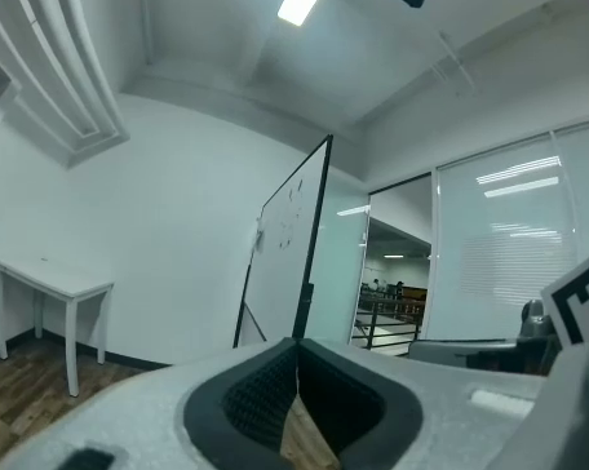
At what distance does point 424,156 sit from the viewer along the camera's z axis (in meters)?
1.87

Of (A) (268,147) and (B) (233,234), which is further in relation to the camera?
(A) (268,147)

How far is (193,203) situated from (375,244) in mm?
2474

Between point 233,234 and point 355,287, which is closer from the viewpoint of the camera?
point 233,234

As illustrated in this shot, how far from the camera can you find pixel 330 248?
2142 millimetres

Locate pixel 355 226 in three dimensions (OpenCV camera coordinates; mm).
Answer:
(752, -107, 2332)

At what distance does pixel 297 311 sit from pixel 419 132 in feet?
8.25

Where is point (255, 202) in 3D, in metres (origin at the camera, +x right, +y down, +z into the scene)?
(-0.389, -0.328, 1.900)

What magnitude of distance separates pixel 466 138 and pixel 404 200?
4.799 ft

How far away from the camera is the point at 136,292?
1377mm

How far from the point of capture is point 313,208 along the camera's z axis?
0.68m

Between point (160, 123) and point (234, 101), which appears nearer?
point (160, 123)

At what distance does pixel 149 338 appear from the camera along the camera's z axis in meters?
1.37

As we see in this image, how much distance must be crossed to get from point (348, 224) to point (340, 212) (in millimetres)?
171

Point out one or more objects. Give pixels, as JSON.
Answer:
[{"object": "white bench", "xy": [57, 292]}, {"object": "board", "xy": [286, 240]}]

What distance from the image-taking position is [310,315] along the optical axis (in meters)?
1.97

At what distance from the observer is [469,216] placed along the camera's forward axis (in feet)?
4.29

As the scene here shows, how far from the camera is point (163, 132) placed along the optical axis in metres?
1.59
